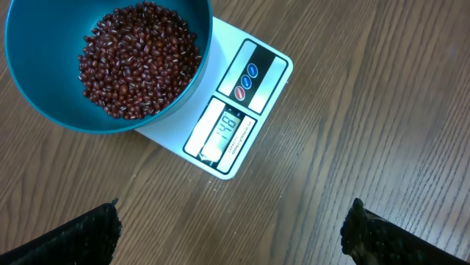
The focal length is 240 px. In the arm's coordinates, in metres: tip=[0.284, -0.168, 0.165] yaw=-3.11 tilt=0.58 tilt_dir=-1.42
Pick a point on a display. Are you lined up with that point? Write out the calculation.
Display: pixel (228, 124)
Where the gripper would land: (246, 182)
Gap right in the image ≈ -0.020 m
Gap up in the image ≈ 0.061 m
Image right, in the arm's axes = (cos(yaw), sin(yaw)) = (cos(-3.11), sin(-3.11)) = (-1.000, -0.032)
Image up, in the arm's axes = (-sin(yaw), cos(yaw)) = (0.032, -1.000)
Move = gap right * image right + gap up * image up = -0.020 * (-1.000, -0.032) + 0.061 * (0.032, -1.000) = (0.022, -0.060) m
New position = tip + move = (0.284, -0.168) + (0.022, -0.060) = (0.306, -0.228) m
Distance to move = sqrt(0.022^2 + (-0.060)^2) = 0.064 m
Lined up (within 0.02 m)? 0.064 >= 0.02, so no
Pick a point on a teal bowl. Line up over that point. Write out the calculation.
Teal bowl: pixel (48, 25)
Where the gripper would land: (246, 182)
Gap right in the image ≈ -0.179 m
Gap up in the image ≈ 0.142 m
Image right, in the arm's axes = (cos(yaw), sin(yaw)) = (cos(-3.11), sin(-3.11)) = (-1.000, -0.032)
Image up, in the arm's axes = (-sin(yaw), cos(yaw)) = (0.032, -1.000)
Move = gap right * image right + gap up * image up = -0.179 * (-1.000, -0.032) + 0.142 * (0.032, -1.000) = (0.184, -0.136) m
New position = tip + move = (0.284, -0.168) + (0.184, -0.136) = (0.468, -0.304) m
Distance to move = sqrt(0.184^2 + (-0.136)^2) = 0.229 m
Lined up before moving (within 0.02 m)? 0.229 >= 0.02, so no
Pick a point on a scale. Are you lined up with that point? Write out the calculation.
Scale: pixel (213, 127)
Where the gripper would land: (246, 182)
Gap right in the image ≈ -0.036 m
Gap up in the image ≈ 0.057 m
Image right, in the arm's axes = (cos(yaw), sin(yaw)) = (cos(-3.11), sin(-3.11)) = (-1.000, -0.032)
Image up, in the arm's axes = (-sin(yaw), cos(yaw)) = (0.032, -1.000)
Move = gap right * image right + gap up * image up = -0.036 * (-1.000, -0.032) + 0.057 * (0.032, -1.000) = (0.038, -0.056) m
New position = tip + move = (0.284, -0.168) + (0.038, -0.056) = (0.322, -0.224) m
Distance to move = sqrt(0.038^2 + (-0.056)^2) = 0.068 m
Lined up (within 0.02 m)? 0.068 >= 0.02, so no
